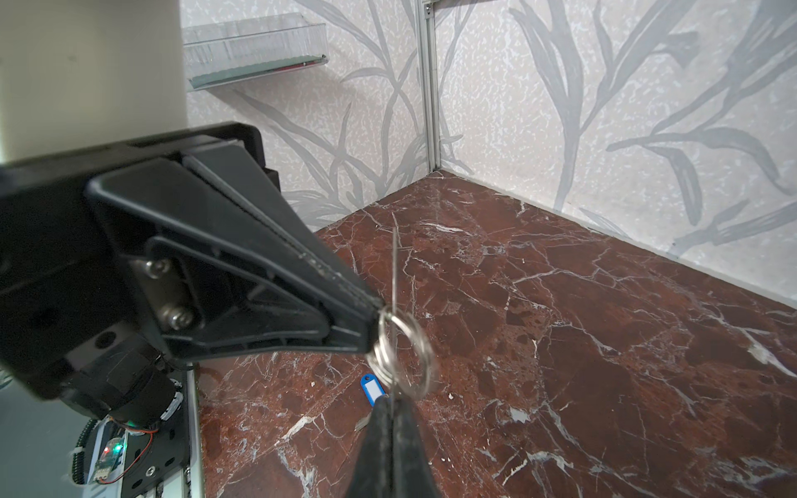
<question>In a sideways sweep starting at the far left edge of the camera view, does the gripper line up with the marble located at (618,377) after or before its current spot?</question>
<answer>after</answer>
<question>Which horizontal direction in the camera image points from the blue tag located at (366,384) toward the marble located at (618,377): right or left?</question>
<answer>right</answer>
